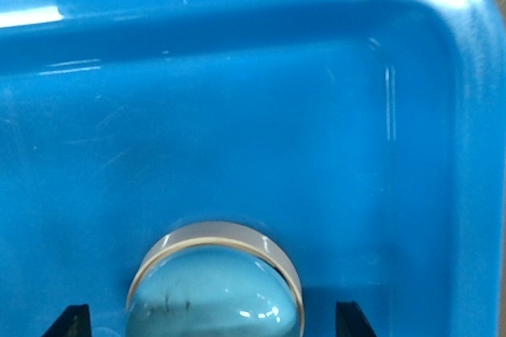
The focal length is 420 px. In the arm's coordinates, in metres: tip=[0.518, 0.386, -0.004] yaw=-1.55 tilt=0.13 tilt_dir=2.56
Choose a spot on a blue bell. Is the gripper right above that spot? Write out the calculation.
Blue bell: at (214, 313)
Where the gripper would land: (212, 310)
Error right in the picture ≈ 0.005 m
Error up in the picture ≈ 0.023 m
Picture right, in the arm's axes = (cos(yaw), sin(yaw)) = (cos(-1.55), sin(-1.55)) = (0.021, -1.000)
Picture up, in the arm's axes = (-sin(yaw), cos(yaw)) = (1.000, 0.021)
Move = error right · picture right + error up · picture up = 0.005 · (0.021, -1.000) + 0.023 · (1.000, 0.021) = (0.023, -0.005) m
New position = tip + move = (0.518, 0.386) + (0.023, -0.005) = (0.541, 0.381) m
Distance to move = √(0.023² + (-0.005)²) = 0.024 m
Lined up (within 0.02 m)? 0.024 ≥ 0.02, so no
